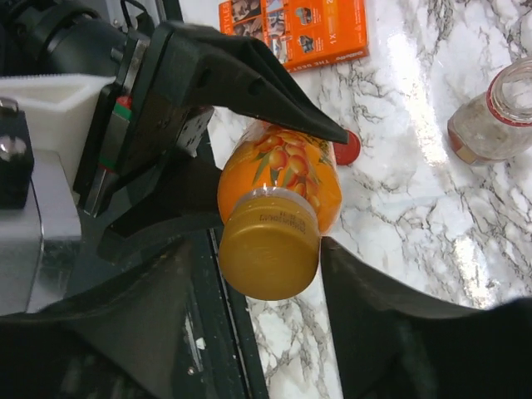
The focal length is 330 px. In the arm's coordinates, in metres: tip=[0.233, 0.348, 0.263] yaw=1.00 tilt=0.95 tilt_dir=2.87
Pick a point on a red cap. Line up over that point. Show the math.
Red cap: at (346, 153)
Going straight down, the gripper lands at: (254, 244)
Offset right in the picture ≈ 0.008 m
Offset up in the picture ≈ 0.075 m
Picture right, in the arm's axes = (cos(yaw), sin(yaw)) = (cos(1.00), sin(1.00)) = (0.540, 0.841)
Picture up, in the arm's axes = (-sin(yaw), cos(yaw)) = (-0.841, 0.540)
Move = offset right × picture right + offset up × picture up = 0.008 × (0.540, 0.841) + 0.075 × (-0.841, 0.540) = (-0.059, 0.047) m
Target = tip + move = (0.233, 0.348) + (-0.059, 0.047) = (0.174, 0.395) m
Length of the move = √((-0.059)² + 0.047²) = 0.075 m
Already lined up (within 0.02 m)? 0.075 ≥ 0.02, so no
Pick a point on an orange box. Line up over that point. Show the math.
Orange box: at (309, 33)
Going straight down, the gripper lands at: (254, 244)
Offset right in the picture ≈ -0.028 m, after correcting for the viewing angle (in raw pixels, the point is right of the landing spot)
Offset up in the picture ≈ 0.208 m
Picture right, in the arm's axes = (cos(yaw), sin(yaw)) = (cos(1.00), sin(1.00)) = (0.540, 0.841)
Picture up, in the arm's axes = (-sin(yaw), cos(yaw)) = (-0.841, 0.540)
Move = offset right × picture right + offset up × picture up = -0.028 × (0.540, 0.841) + 0.208 × (-0.841, 0.540) = (-0.190, 0.089) m
Target = tip + move = (0.233, 0.348) + (-0.190, 0.089) = (0.043, 0.437) m
Length of the move = √((-0.190)² + 0.089²) = 0.210 m
Already lined up (within 0.02 m)? 0.210 ≥ 0.02, so no
